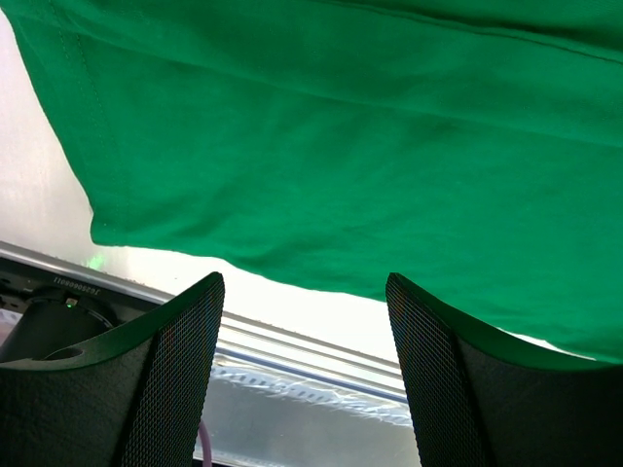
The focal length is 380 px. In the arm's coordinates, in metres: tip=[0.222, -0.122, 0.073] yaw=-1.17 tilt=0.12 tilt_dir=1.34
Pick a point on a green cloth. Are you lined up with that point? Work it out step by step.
Green cloth: pixel (325, 145)
Spot straight below the gripper: (317, 179)
Offset right in the picture ≈ 0.003 m
Offset up in the picture ≈ 0.020 m
Picture right, in the arm's axes = (cos(yaw), sin(yaw)) = (cos(-1.17), sin(-1.17)) = (0.390, -0.921)
Picture up, in the arm's axes = (-sin(yaw), cos(yaw)) = (0.921, 0.390)
Move = offset right * picture right + offset up * picture up = 0.003 * (0.390, -0.921) + 0.020 * (0.921, 0.390) = (0.020, 0.005) m
Goal = tip + move = (0.222, -0.122) + (0.020, 0.005) = (0.242, -0.117) m
Distance to move = sqrt(0.020^2 + 0.005^2) = 0.021 m
Lined up (within 0.02 m)? 0.021 >= 0.02, so no
